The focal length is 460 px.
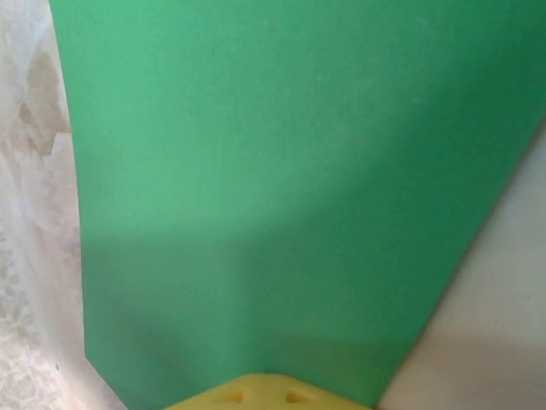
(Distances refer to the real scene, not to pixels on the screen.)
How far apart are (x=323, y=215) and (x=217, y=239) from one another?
0.028 meters

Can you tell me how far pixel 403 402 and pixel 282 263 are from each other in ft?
0.100

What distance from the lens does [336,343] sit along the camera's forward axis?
0.078 meters

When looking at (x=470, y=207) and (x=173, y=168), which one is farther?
(x=173, y=168)

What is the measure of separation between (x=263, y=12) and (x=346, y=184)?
0.098ft

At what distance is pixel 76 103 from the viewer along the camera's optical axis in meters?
0.120

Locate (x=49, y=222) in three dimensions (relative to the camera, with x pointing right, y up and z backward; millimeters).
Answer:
(-80, -6, -160)

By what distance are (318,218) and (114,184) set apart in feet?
0.213

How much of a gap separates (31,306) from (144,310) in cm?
11.5

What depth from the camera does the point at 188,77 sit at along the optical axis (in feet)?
0.286

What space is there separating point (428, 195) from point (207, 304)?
2.32 inches

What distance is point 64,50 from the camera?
0.119m

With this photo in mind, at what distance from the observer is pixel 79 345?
0.171 meters

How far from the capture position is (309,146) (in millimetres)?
72

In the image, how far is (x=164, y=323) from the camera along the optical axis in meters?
0.117

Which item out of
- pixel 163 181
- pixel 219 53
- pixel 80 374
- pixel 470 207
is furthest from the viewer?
pixel 80 374

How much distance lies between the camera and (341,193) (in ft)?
0.231

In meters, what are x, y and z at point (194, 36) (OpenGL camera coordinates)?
(-0.014, 0.030, -0.083)

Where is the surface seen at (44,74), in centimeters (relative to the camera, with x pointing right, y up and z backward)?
(-6.6, 3.8, -13.2)

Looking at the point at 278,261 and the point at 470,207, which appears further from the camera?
the point at 278,261

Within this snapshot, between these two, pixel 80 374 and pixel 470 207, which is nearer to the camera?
pixel 470 207

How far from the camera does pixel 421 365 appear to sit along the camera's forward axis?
0.210 feet

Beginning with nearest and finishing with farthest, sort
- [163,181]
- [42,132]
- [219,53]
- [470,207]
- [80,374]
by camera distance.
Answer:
[470,207], [219,53], [163,181], [42,132], [80,374]
